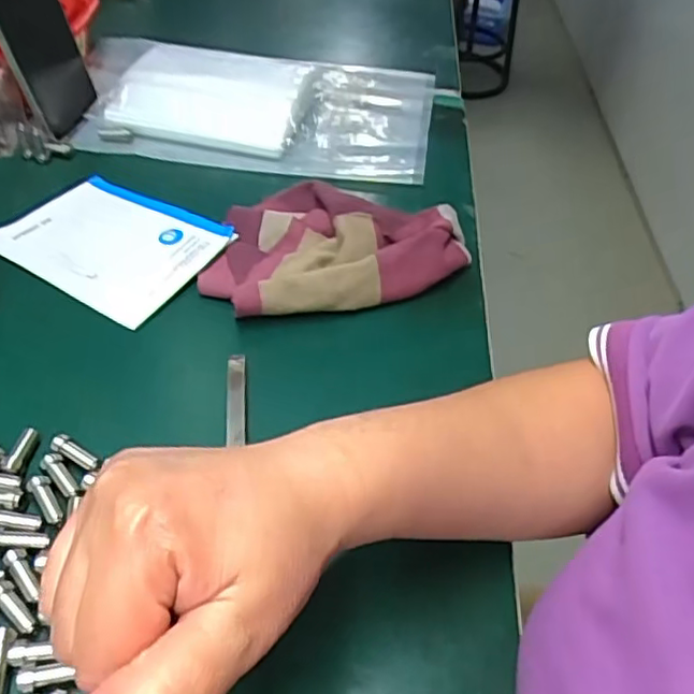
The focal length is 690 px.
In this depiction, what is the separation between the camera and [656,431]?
0.28 metres

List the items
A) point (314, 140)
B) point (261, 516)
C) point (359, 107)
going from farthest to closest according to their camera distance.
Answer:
point (359, 107) > point (314, 140) > point (261, 516)

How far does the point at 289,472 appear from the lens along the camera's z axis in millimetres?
232

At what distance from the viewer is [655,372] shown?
29.0cm

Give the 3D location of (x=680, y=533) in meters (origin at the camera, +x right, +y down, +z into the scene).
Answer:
(0.108, 0.060, 0.221)

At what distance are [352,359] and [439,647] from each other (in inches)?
7.01

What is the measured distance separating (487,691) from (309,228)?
304 millimetres

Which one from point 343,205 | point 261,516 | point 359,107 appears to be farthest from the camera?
point 359,107

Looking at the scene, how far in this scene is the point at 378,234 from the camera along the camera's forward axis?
1.456 feet

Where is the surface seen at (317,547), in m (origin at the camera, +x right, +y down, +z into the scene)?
(-0.010, 0.065, 0.221)

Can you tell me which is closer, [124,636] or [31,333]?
[124,636]

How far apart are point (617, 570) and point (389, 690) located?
4.32 inches

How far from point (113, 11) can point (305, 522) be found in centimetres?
90.8

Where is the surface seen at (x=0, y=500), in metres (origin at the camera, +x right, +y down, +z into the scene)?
(-0.163, 0.072, 0.323)

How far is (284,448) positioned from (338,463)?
2.1 centimetres

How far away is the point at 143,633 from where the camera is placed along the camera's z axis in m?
0.19

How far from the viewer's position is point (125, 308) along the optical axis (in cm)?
43.4

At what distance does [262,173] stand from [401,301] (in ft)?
0.62

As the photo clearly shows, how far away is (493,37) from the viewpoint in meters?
2.52

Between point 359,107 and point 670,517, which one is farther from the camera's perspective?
point 359,107

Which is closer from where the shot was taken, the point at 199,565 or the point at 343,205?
the point at 199,565

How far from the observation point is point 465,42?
245.6 cm

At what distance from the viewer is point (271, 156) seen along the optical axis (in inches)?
22.27
